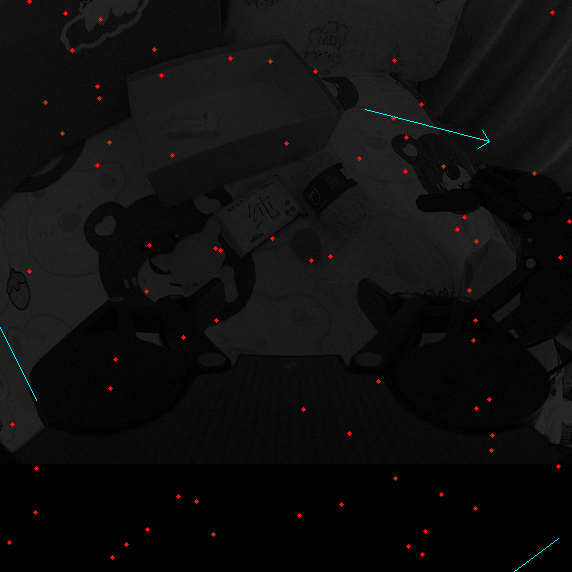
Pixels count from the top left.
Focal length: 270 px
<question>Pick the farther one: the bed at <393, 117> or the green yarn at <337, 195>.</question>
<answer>The bed.</answer>
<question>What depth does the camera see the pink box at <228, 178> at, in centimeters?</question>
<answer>Approx. 39.1 cm.</answer>
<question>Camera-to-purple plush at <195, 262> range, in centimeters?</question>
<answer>Approx. 32.2 cm.</answer>
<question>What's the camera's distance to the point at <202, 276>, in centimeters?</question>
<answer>Approx. 32.1 cm.</answer>
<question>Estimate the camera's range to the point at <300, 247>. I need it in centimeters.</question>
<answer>Approx. 36.7 cm.</answer>
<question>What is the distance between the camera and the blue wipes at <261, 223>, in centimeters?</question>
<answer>Approx. 38.0 cm.</answer>
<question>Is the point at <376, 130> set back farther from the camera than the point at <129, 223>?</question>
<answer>Yes.</answer>
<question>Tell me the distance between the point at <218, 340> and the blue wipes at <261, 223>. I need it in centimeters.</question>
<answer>Approx. 17.4 cm.</answer>
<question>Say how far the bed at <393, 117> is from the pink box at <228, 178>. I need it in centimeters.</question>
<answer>Approx. 39.1 cm.</answer>
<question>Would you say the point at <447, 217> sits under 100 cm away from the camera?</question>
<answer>Yes.</answer>
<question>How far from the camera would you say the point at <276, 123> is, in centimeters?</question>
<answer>Approx. 46.5 cm.</answer>
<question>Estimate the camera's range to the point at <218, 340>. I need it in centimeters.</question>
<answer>Approx. 31.6 cm.</answer>
